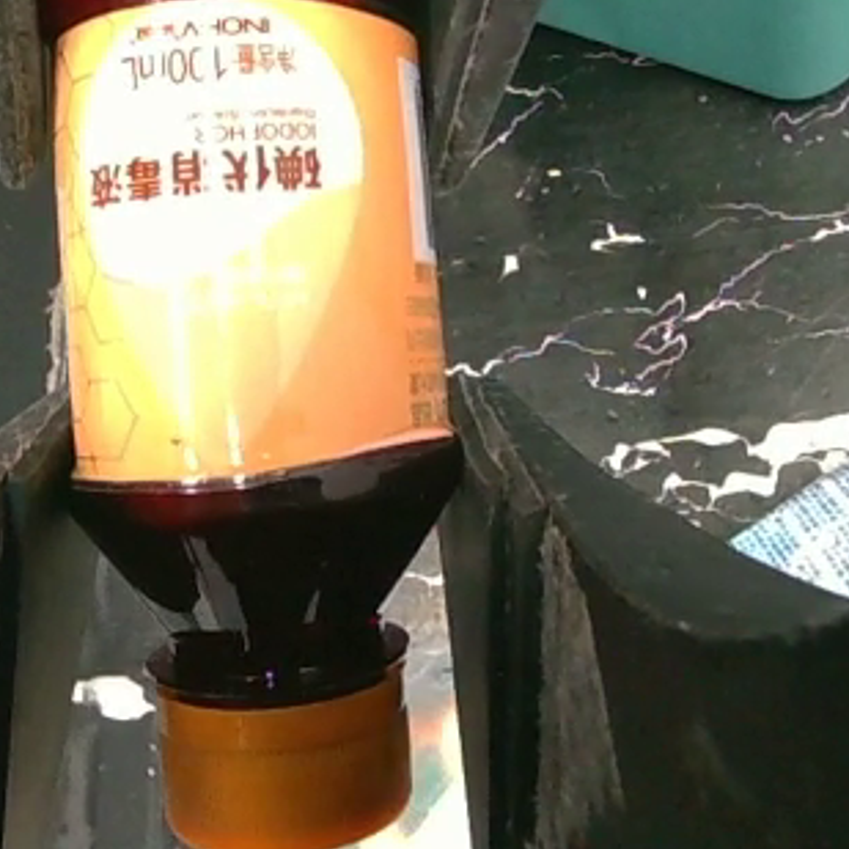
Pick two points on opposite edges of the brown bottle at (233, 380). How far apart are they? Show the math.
True size ~ 3.9 cm
Edges: (72, 392), (439, 366)
Size in pixels = sqrt((439 - 72)**2 + (392 - 366)**2) = 368 px
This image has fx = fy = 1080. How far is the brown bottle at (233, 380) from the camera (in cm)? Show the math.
Depth = focal length * true size / size in pixels = 1080 * 3.9 / 368 = 11.4 cm
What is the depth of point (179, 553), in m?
0.11
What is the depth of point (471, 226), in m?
0.36
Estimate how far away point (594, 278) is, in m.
0.34
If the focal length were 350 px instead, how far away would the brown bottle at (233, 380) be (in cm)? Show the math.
Depth = focal length * true size / size in pixels = 350 * 3.9 / 368 = 3.7 cm
